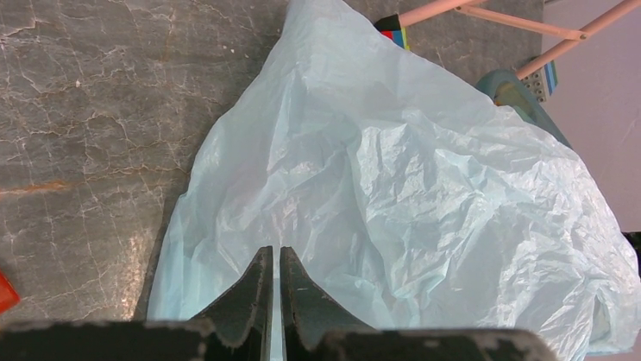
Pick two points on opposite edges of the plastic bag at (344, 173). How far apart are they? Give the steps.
True size ≈ 29.9 cm
Endpoints: (198, 152), (610, 211)
Apparent size = √((610 - 198)² + (211 - 152)²) = 416 px
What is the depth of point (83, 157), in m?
0.233
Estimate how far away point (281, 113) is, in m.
0.224
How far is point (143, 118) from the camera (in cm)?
25.6
